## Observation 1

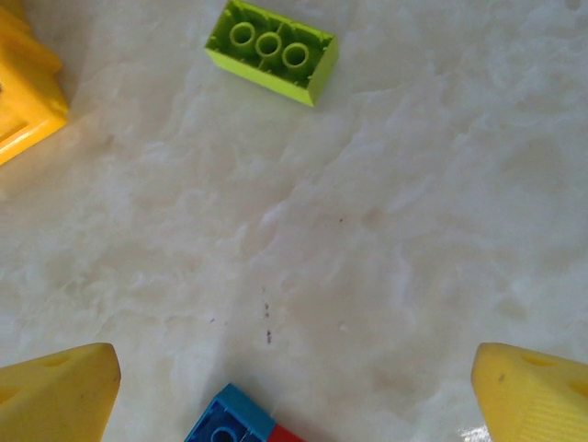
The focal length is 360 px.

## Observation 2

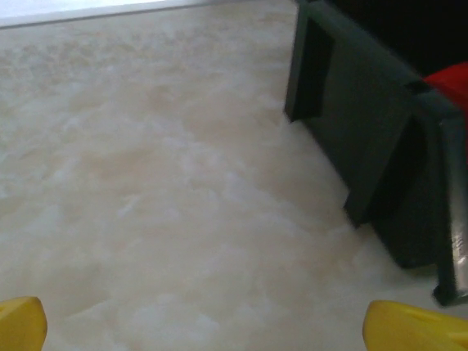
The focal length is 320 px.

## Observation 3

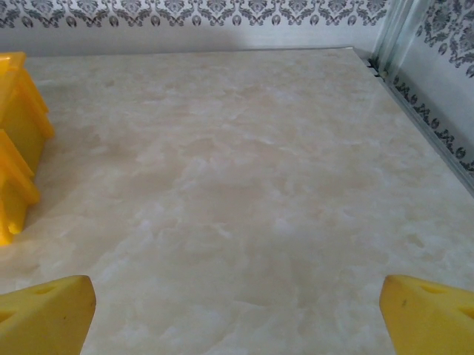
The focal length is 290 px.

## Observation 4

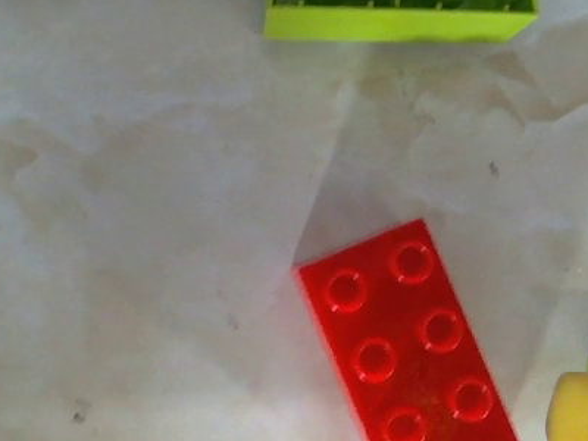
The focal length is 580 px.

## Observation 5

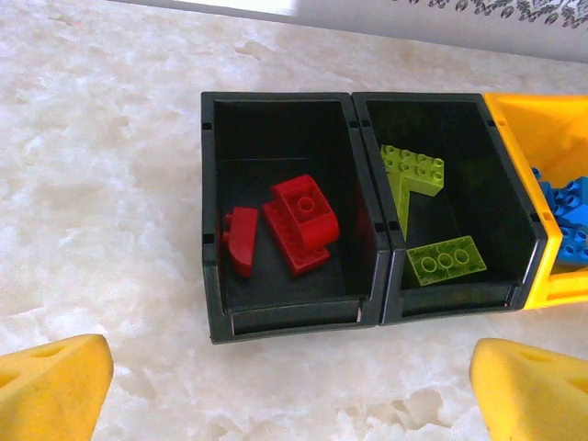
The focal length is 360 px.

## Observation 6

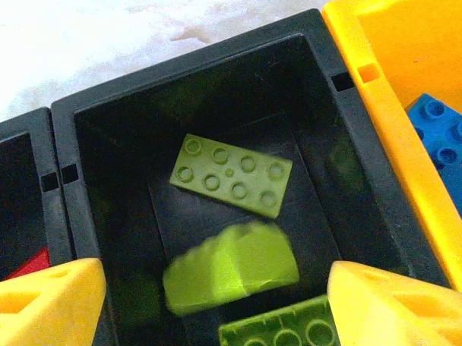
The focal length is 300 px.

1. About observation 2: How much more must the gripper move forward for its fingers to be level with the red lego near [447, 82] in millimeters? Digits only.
109
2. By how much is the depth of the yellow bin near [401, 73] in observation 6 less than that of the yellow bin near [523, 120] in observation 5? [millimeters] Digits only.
151
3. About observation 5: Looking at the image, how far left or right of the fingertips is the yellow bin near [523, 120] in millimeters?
right: 217
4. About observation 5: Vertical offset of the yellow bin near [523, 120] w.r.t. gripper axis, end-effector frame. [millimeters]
up: 12
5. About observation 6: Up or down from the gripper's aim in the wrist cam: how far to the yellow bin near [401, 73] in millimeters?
up: 43
